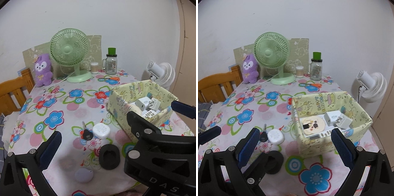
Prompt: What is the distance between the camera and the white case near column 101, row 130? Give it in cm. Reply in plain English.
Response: The camera is 24.7 centimeters from the white case near column 101, row 130.

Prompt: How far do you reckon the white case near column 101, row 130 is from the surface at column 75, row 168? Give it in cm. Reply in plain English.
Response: The distance is about 12.7 centimeters.

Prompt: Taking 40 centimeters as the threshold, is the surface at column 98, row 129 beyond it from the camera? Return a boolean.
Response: false

